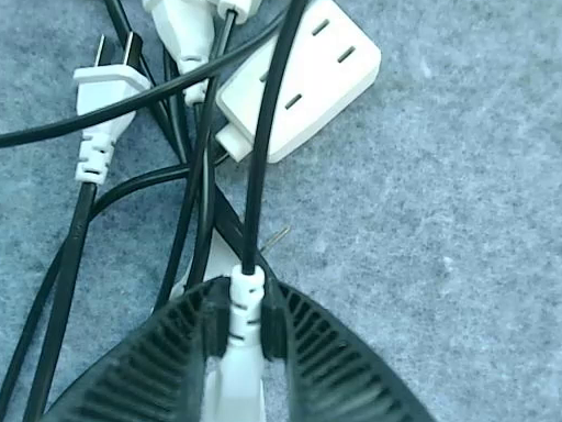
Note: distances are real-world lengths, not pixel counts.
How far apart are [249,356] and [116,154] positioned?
9.3 centimetres

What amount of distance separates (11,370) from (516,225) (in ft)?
0.58

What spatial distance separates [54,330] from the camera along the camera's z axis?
0.15m

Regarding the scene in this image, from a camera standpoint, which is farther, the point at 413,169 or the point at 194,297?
the point at 413,169

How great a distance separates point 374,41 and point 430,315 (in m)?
0.10

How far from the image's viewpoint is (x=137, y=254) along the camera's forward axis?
173mm

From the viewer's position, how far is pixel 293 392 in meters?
0.09

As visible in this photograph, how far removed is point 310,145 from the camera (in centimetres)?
17.4

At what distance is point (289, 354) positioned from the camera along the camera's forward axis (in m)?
0.10

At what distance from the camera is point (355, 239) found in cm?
17.1

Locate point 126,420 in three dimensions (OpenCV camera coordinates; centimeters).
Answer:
(-2.6, 3.5, 8.3)

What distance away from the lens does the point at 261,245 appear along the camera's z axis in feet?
0.56

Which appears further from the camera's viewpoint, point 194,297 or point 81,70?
point 81,70

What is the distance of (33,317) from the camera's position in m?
0.17

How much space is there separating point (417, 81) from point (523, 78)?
0.04m

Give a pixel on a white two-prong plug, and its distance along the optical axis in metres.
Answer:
[239, 380], 0.122 metres

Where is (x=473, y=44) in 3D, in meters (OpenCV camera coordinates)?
(0.068, -0.059, 0.175)
